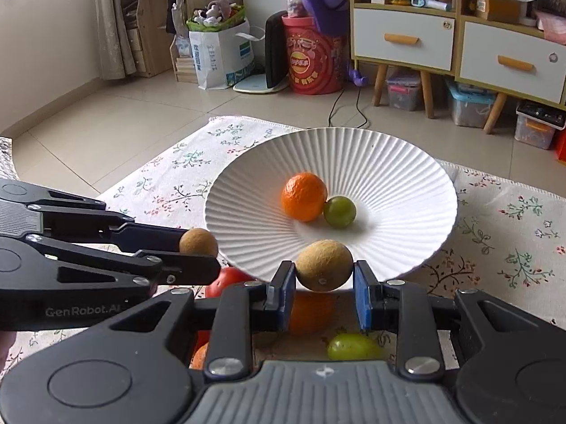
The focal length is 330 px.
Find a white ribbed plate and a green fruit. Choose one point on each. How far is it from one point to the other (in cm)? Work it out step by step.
White ribbed plate: pixel (404, 197), depth ≈ 28.2 cm
Green fruit: pixel (339, 209), depth ≈ 27.0 cm
Difference across the image ≈ 5.8 cm
Depth difference = 28.2 − 27.0 = 1.2 cm
Distance = √(difference across the image² + depth difference²) = √(5.8² + 1.2²) = 5.9 cm
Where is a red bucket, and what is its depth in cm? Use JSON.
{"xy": [315, 54], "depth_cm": 124.4}
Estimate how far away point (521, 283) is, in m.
0.227
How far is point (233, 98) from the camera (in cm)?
139.7
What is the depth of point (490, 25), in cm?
81.4
